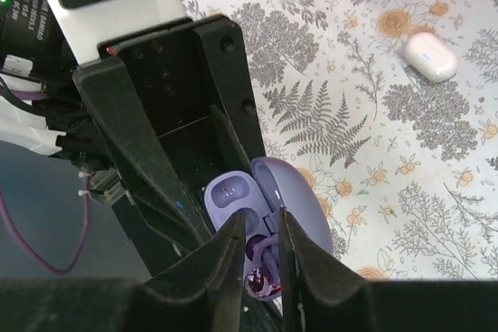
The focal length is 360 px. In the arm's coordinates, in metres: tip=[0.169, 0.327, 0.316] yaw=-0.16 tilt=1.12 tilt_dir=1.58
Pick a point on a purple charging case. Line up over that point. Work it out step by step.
Purple charging case: at (276, 187)
Spot straight below the gripper: (347, 241)
Gap right in the image: about 0.005 m (measured parallel to the ground, though from here the point appears left of the landing spot)
Gap up in the image: about 0.014 m
Image right, in the arm's axes = (cos(yaw), sin(yaw)) = (cos(-0.16), sin(-0.16)) = (0.987, -0.159)
Image up, in the arm's axes = (-sin(yaw), cos(yaw)) = (0.159, 0.987)
Move = gap right * image right + gap up * image up = 0.005 * (0.987, -0.159) + 0.014 * (0.159, 0.987) = (0.007, 0.013) m
Goal = tip + move = (0.169, 0.327) + (0.007, 0.013) = (0.176, 0.340) m
Distance to move = sqrt(0.007^2 + 0.013^2) = 0.015 m
Lined up before the move (within 0.02 m)? 0.015 < 0.02, so yes
